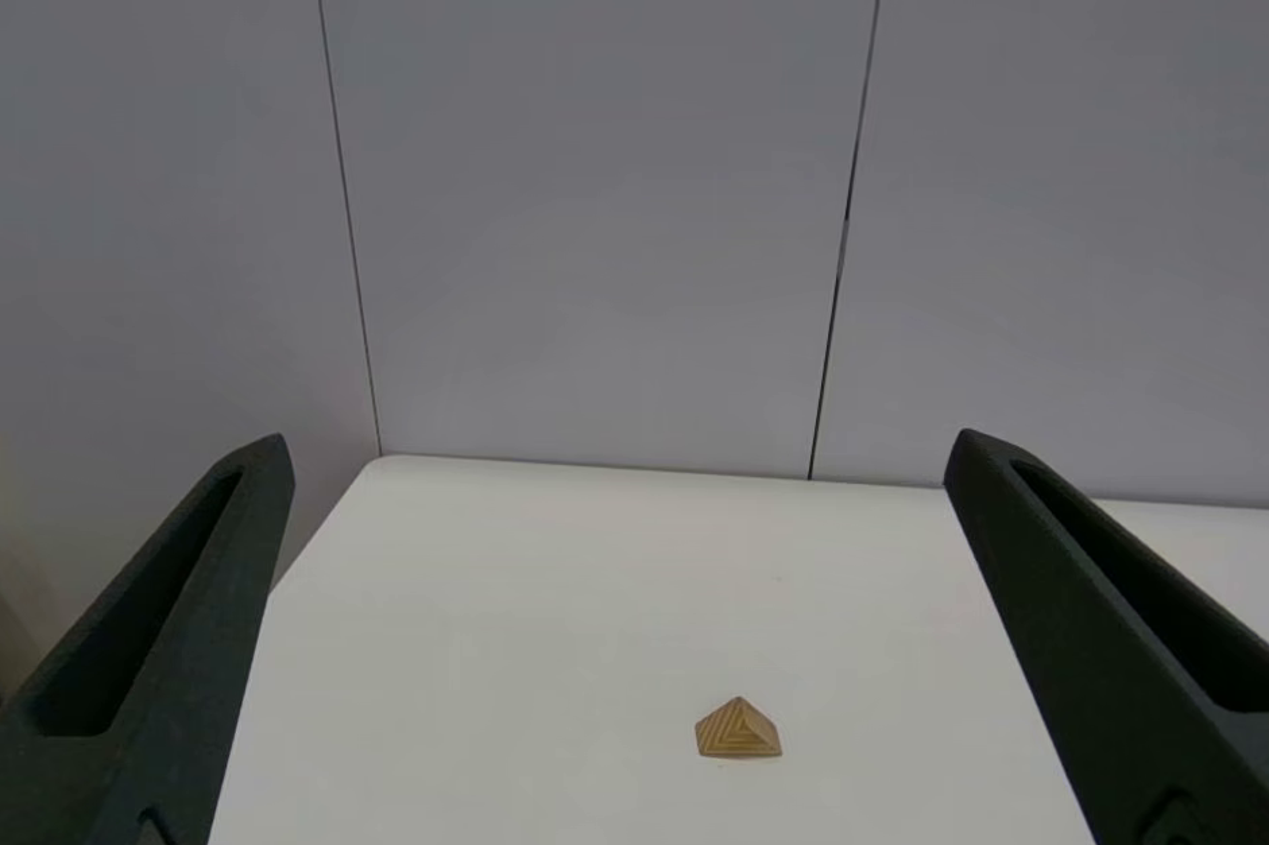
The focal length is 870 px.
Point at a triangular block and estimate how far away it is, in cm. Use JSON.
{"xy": [738, 732], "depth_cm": 49.2}
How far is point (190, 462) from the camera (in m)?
0.876
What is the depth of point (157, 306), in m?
0.785
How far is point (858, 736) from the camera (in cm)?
51.0
